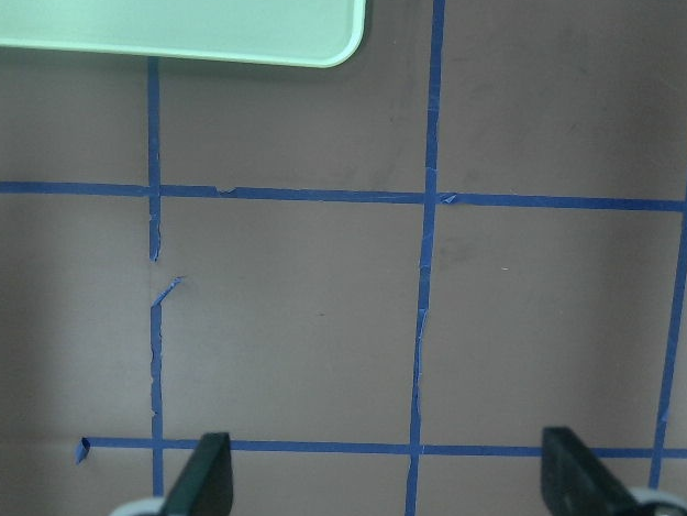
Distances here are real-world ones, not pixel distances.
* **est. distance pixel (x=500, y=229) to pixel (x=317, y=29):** 25.4 cm.
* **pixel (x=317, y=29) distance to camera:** 46.2 cm.
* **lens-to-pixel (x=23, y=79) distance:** 46.6 cm.
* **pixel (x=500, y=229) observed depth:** 49.5 cm.
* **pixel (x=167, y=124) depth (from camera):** 47.5 cm.
